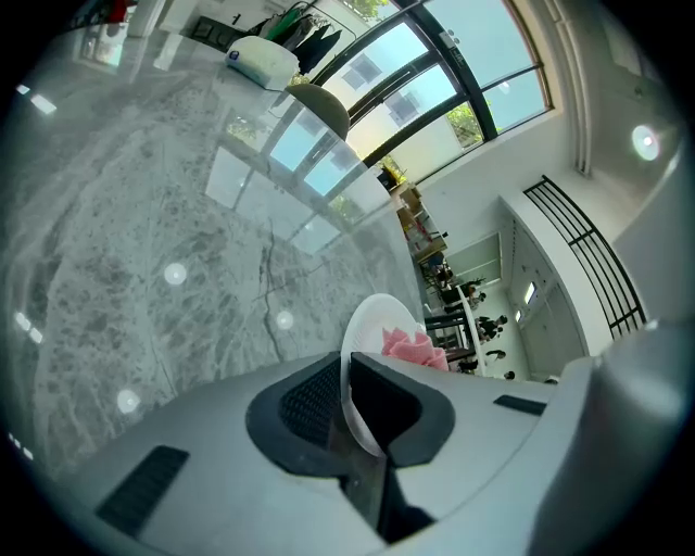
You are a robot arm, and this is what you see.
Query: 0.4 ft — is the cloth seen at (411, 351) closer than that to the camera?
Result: yes
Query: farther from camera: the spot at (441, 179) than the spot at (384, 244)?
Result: yes
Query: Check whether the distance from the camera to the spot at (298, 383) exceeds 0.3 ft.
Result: no
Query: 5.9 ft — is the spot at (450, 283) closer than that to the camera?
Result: no
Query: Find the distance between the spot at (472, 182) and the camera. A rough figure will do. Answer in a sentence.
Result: That's 8 ft.
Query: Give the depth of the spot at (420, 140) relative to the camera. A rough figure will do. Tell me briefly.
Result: Somewhere near 8 ft.
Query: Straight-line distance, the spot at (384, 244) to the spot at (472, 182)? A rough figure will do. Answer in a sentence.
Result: It comes to 13 ft.
